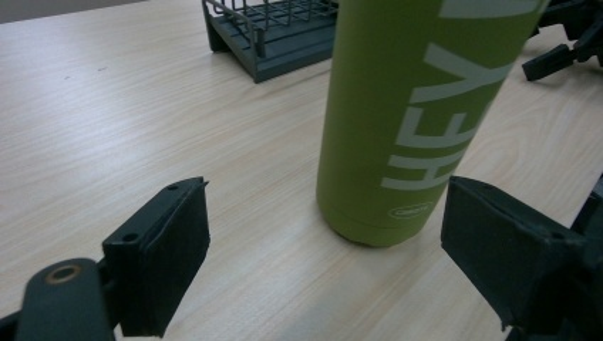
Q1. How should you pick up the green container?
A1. Close the fingers evenly around its sides with a firm but gentle grip, and keep it upright as you lift.

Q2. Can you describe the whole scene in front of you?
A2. I see a light wood-grain tabletop with a green cylindrical container standing on it, marked with large white letters that include "HEY". Behind it is a dark wire rack or basket, and some black parts are at the upper right. My two black gripper fingers are in the foreground, on either side of the container.

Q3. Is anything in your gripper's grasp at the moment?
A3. No, the jaws look open and empty.

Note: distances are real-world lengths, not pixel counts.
Q4. Distance of point (448, 60) relative to point (195, 259)?
A4. 3.9 inches.

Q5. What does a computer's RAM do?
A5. Temporarily stores data in active use

Q6. So how far is point (278, 191) from the bottle near (413, 121)?
A6. 4.6 inches.

